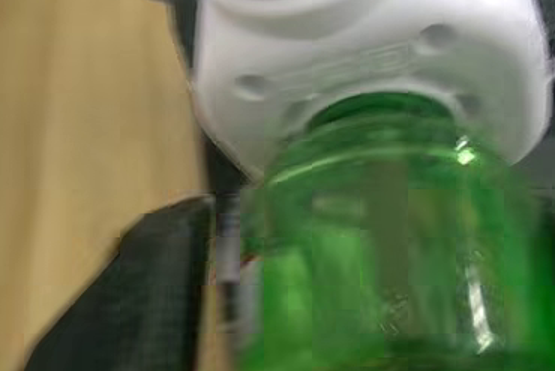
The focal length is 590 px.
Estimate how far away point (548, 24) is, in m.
0.090
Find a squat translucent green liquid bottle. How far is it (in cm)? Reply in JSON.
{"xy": [411, 263], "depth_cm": 6.8}
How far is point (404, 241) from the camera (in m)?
0.069
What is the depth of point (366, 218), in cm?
7.2
